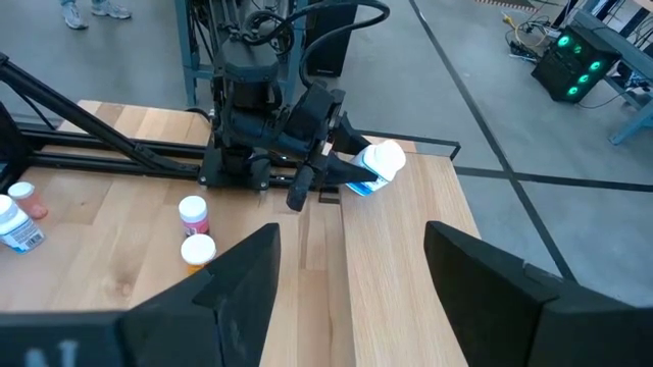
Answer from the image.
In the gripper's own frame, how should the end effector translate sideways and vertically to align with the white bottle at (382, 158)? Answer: right by 6.2 centimetres / down by 6.7 centimetres
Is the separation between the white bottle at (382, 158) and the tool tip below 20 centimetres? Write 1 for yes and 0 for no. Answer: 0
